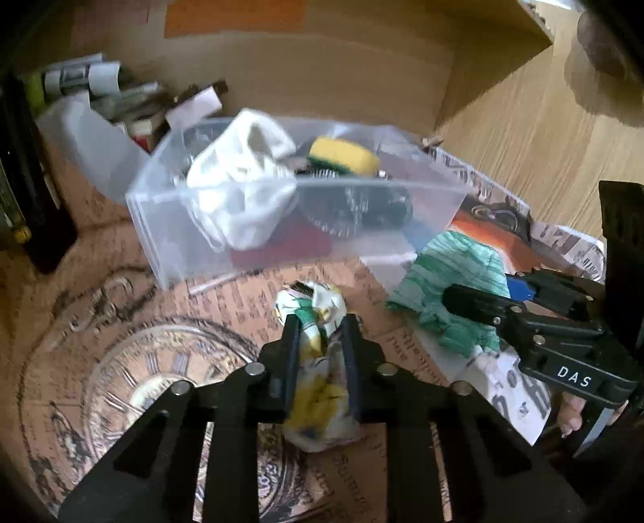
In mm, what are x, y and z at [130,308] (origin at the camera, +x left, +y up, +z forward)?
(134, -34, 133)

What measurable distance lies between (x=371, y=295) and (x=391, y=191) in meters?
0.074

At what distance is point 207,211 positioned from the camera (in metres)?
0.122

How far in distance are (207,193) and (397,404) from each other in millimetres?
123

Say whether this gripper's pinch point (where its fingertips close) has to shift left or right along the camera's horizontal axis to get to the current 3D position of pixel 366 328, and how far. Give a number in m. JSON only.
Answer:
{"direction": "right", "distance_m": 0.029}

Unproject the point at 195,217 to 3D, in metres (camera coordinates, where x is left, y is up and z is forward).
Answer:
(0.070, 0.024, 0.122)

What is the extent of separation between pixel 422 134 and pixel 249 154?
1.505ft

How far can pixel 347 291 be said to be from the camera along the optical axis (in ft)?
0.572

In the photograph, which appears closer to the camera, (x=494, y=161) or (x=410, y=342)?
(x=410, y=342)

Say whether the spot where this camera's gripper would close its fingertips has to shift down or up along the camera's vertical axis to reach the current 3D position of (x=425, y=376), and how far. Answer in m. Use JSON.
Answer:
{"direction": "down", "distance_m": 0.037}

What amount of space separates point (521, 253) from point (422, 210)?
0.187 m

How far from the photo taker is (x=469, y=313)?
0.123m

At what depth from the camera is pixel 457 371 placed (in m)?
0.135

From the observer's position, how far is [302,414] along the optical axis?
0.297ft

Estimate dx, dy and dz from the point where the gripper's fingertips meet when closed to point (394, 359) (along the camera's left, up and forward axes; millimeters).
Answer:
(-44, -26, 7)

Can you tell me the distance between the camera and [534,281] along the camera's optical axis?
135 mm

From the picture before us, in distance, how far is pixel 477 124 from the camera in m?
0.340

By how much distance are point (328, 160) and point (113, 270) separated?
0.212 meters

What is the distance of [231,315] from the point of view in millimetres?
148

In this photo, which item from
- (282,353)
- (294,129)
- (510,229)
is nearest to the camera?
(282,353)

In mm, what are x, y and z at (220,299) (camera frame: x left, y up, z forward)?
(68, -26, 155)

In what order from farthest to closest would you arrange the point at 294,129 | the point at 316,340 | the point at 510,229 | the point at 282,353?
1. the point at 510,229
2. the point at 294,129
3. the point at 316,340
4. the point at 282,353

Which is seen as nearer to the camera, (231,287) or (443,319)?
(443,319)

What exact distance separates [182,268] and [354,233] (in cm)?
12.4

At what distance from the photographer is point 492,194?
354 millimetres

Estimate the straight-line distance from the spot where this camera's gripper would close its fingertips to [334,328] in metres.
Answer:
0.010

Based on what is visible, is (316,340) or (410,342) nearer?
(316,340)
